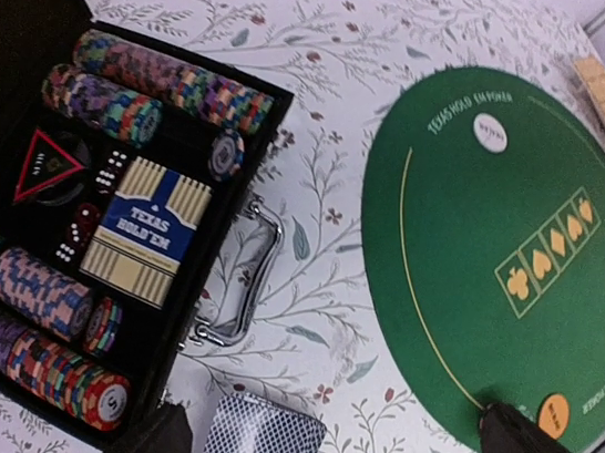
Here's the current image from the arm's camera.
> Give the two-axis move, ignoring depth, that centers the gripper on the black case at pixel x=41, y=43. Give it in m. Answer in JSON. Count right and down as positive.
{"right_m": -0.243, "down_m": -0.138}
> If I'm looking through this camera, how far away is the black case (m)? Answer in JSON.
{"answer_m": 0.217}
